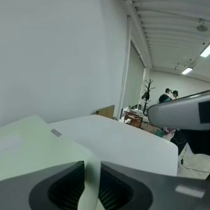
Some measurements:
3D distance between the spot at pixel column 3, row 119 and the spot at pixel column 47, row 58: 0.42 m
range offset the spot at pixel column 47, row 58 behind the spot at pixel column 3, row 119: 0.17 m
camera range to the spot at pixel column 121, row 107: 1.77 m
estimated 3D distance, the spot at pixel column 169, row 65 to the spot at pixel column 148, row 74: 1.07 m
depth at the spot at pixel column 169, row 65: 4.15 m
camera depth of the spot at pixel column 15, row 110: 0.36 m
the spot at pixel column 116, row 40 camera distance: 1.21 m
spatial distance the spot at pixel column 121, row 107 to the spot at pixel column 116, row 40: 1.11 m
